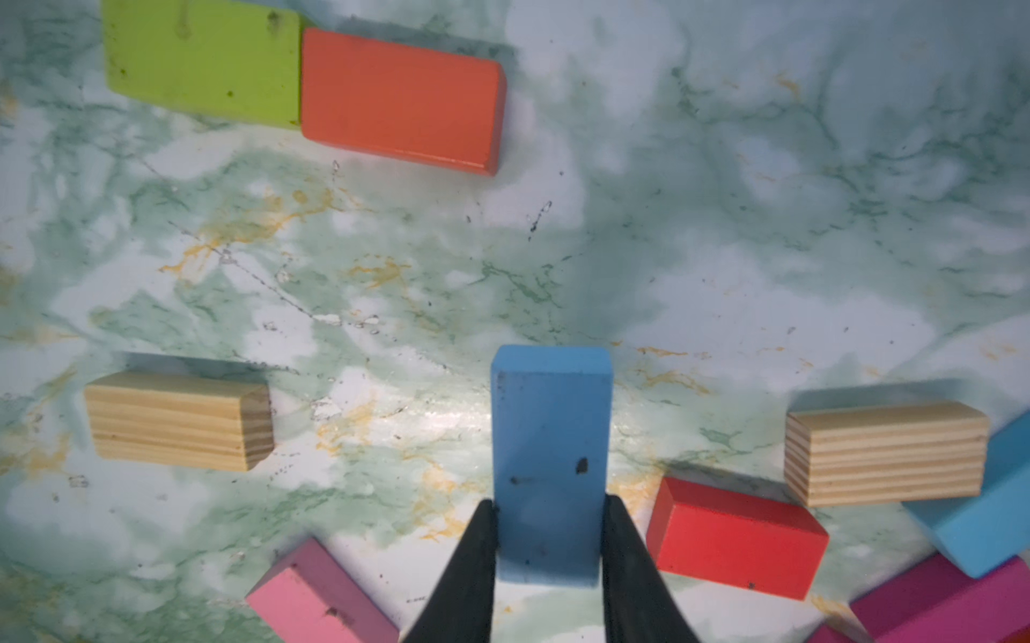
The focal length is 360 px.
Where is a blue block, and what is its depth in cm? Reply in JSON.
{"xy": [549, 382], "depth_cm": 8.2}
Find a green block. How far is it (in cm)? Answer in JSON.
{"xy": [201, 57], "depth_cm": 11.0}
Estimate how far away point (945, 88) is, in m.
0.12
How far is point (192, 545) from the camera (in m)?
0.16
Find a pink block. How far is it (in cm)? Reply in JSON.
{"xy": [309, 601], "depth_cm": 14.8}
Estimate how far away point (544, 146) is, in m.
0.13
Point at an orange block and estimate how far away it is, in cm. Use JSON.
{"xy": [409, 103], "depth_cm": 11.1}
